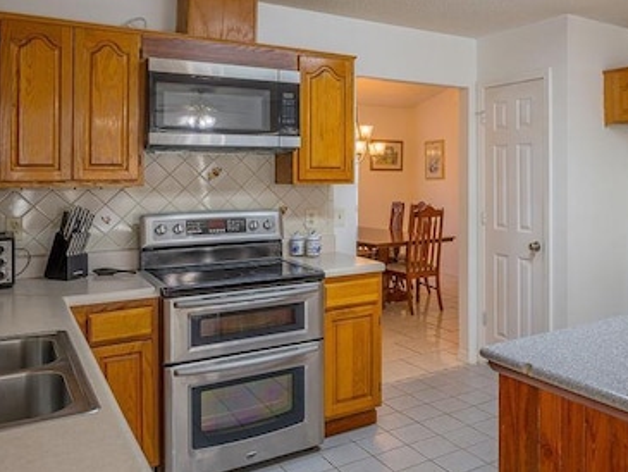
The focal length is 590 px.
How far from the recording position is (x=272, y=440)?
2.93m

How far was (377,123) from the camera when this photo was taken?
850cm

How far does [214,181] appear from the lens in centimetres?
342

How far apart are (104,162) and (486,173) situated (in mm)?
2718

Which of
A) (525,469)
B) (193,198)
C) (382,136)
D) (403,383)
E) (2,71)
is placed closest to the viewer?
(525,469)

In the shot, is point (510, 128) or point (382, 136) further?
point (382, 136)

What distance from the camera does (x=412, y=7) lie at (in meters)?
3.58

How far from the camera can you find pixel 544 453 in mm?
1568

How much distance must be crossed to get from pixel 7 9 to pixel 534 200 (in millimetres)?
3279

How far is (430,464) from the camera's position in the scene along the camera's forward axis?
2912 millimetres

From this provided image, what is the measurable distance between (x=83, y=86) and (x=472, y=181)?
278 cm

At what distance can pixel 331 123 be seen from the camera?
11.2ft

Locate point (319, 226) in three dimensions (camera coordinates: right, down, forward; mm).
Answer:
(40, -62, 3788)

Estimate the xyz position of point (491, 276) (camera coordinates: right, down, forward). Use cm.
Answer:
(133, 30, 435)

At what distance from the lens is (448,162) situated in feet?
26.2

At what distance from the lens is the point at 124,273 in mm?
3086

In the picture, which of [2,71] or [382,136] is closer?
[2,71]

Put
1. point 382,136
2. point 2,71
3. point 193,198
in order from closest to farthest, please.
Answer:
point 2,71 → point 193,198 → point 382,136

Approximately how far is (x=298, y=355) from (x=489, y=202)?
6.91ft

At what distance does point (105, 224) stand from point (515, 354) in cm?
229

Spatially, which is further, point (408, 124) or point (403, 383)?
point (408, 124)

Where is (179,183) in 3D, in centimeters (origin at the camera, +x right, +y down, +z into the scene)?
(-74, -29, 333)

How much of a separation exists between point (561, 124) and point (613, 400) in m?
2.79
